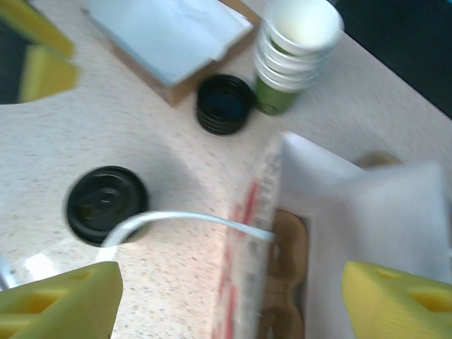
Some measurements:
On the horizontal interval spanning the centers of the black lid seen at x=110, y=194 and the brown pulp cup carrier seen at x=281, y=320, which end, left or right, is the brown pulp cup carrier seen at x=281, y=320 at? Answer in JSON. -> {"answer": "right"}
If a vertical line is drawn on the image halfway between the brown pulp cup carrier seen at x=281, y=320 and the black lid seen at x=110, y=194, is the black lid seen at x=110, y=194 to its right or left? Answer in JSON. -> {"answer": "left"}
